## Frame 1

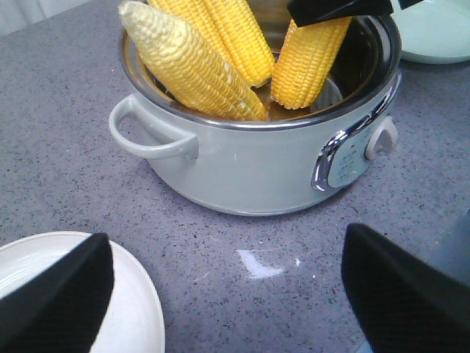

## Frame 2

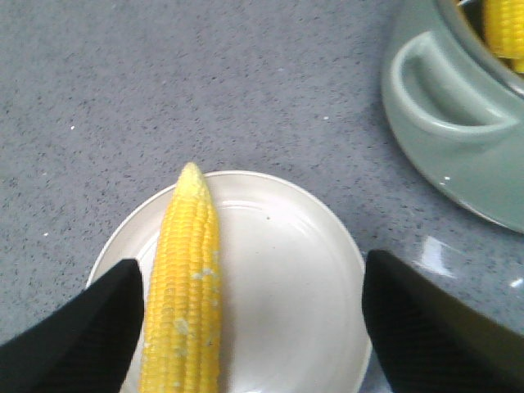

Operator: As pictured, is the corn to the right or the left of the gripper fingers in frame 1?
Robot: right
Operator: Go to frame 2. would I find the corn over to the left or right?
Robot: left
